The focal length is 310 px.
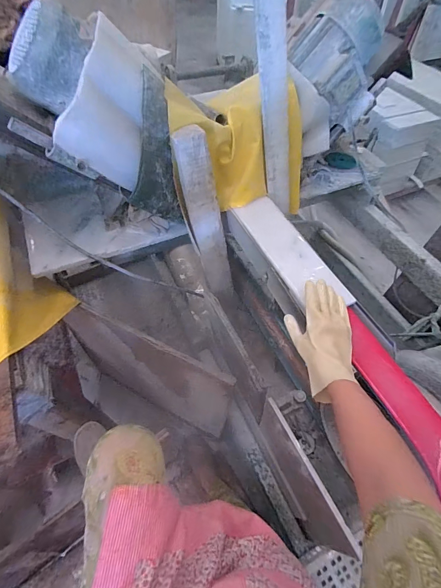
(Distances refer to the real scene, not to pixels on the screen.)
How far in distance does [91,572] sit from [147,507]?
0.09m

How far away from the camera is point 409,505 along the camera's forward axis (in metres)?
0.27

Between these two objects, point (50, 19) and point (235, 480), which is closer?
point (50, 19)

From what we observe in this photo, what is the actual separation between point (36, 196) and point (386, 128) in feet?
5.20

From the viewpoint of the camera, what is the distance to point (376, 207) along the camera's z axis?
3.884 feet

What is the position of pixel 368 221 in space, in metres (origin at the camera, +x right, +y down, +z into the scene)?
(0.590, -0.287, 1.219)

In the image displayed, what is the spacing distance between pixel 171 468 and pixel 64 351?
22.51 inches

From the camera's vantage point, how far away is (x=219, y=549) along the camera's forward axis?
0.46 meters

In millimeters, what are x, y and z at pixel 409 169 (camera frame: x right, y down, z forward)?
(1081, -714, 1755)

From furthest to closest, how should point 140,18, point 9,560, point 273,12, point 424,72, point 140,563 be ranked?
point 140,18 > point 424,72 > point 9,560 > point 273,12 > point 140,563

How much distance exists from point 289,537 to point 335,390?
703mm

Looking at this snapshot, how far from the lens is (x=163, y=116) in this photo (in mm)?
607

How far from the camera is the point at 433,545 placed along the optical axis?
0.746ft

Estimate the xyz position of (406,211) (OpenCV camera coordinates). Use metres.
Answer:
(1.222, -0.540, 2.018)

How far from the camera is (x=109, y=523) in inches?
14.32

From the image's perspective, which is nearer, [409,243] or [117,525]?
[117,525]

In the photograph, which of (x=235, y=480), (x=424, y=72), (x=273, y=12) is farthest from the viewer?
(x=424, y=72)

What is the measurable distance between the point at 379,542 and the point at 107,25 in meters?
0.81

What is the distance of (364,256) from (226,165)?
1.31m

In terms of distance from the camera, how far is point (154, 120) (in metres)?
0.59

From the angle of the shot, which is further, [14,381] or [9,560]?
[9,560]

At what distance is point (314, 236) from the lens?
151.1 centimetres

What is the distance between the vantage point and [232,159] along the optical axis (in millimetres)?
699
